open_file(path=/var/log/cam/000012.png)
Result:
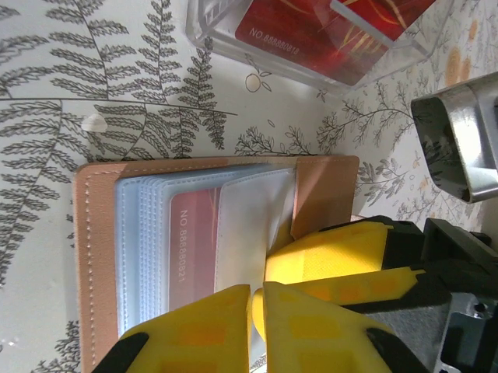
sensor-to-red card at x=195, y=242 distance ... 11.7 centimeters
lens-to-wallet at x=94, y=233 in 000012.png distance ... 9.7 centimeters
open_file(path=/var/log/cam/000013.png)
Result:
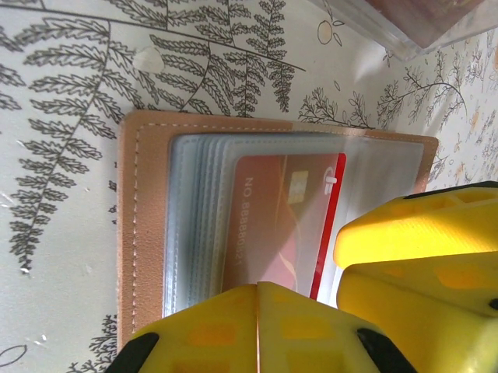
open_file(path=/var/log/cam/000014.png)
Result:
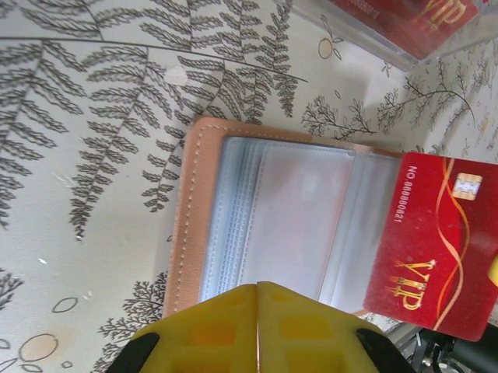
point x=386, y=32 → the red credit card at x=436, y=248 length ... 9.7 centimeters
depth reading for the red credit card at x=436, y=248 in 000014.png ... 13.3 centimeters
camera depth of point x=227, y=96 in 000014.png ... 10.3 centimeters
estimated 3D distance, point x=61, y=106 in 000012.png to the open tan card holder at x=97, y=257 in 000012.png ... 4.9 centimeters
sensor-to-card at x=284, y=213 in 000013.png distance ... 9.8 centimeters
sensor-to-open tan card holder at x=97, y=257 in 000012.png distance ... 9.9 centimeters
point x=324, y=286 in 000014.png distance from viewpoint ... 15.3 centimeters
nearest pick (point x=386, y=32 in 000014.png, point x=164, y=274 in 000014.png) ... point x=164, y=274 in 000014.png
